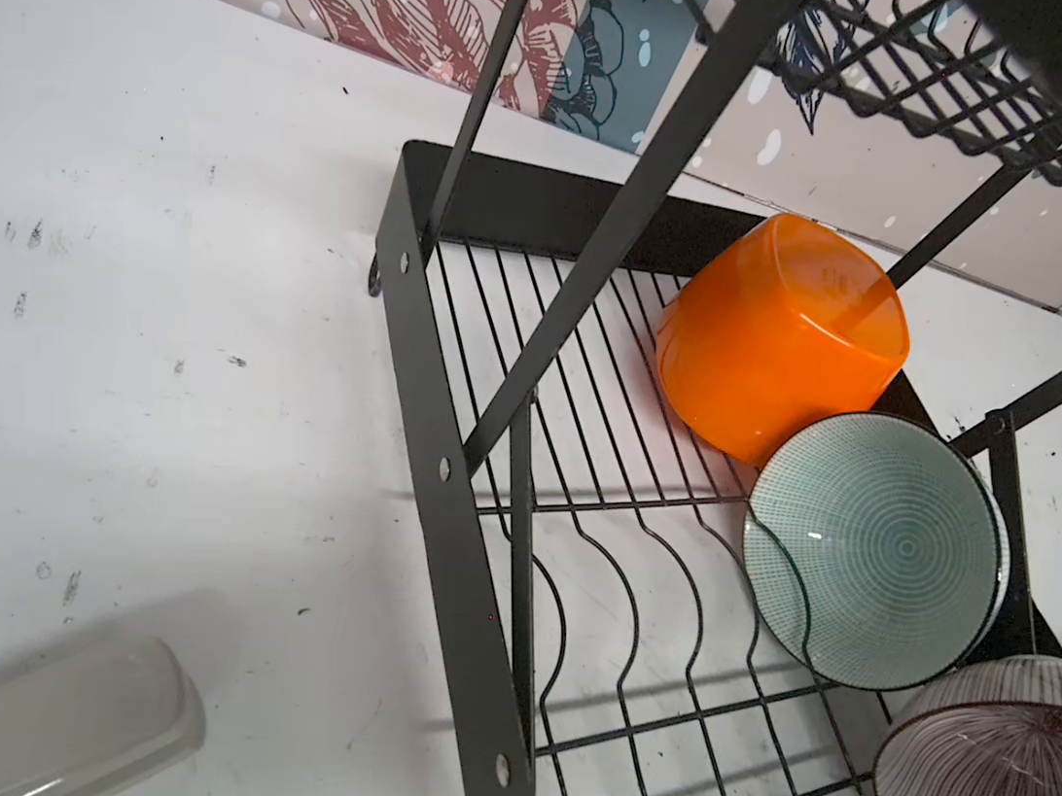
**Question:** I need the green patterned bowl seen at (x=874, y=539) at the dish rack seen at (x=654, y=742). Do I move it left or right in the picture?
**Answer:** left

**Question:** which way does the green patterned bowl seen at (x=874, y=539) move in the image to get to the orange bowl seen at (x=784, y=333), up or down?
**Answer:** up

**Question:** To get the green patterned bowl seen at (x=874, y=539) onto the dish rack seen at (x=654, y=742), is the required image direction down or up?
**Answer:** down

